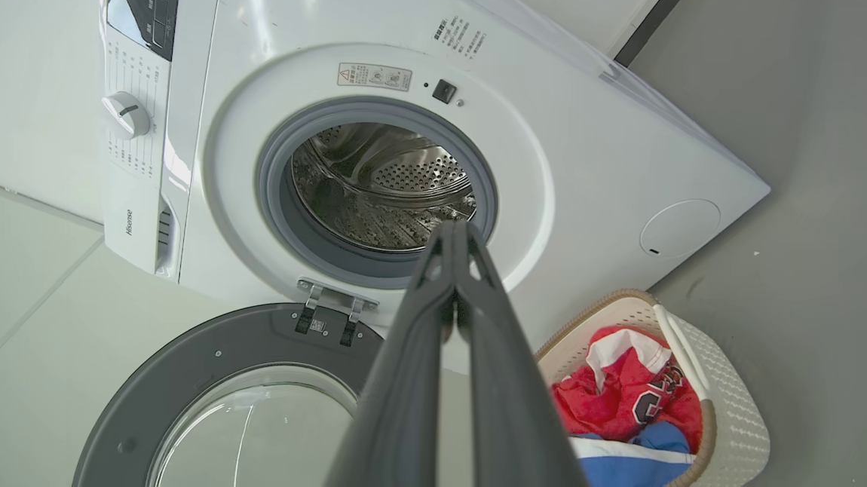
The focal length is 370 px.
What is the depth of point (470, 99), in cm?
43.3
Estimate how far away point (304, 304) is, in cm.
61.4
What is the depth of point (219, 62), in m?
0.405
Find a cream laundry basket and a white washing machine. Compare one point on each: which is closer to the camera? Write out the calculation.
Cream laundry basket: at (735, 442), depth ≈ 35.3 cm
White washing machine: at (353, 103), depth ≈ 44.0 cm
Comparison: 35.3 < 44.0
Closer to the camera: cream laundry basket
